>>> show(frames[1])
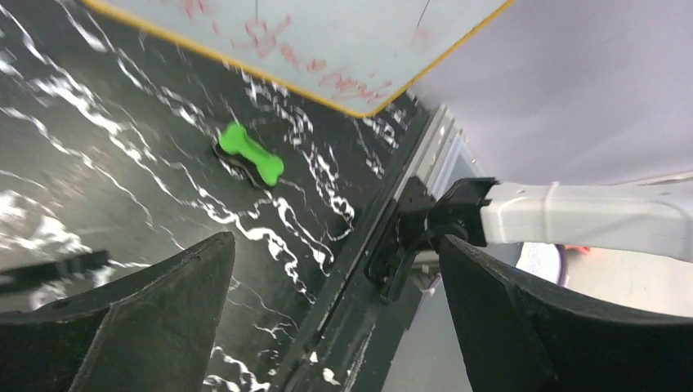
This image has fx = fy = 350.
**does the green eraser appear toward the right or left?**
left

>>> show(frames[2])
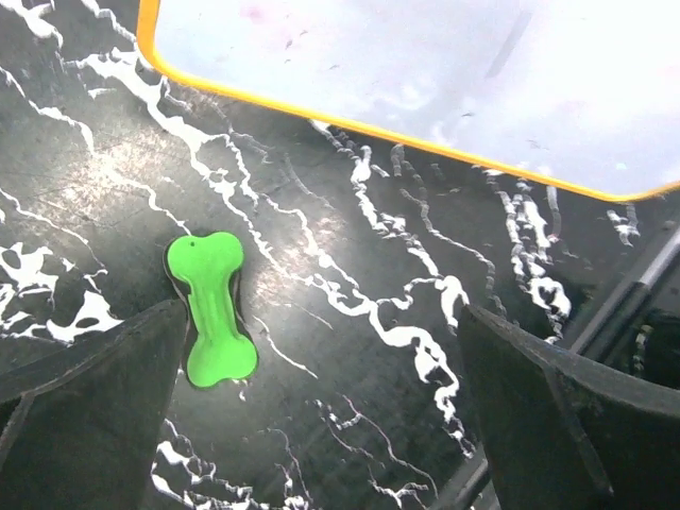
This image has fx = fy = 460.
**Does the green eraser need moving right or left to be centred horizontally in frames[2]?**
right

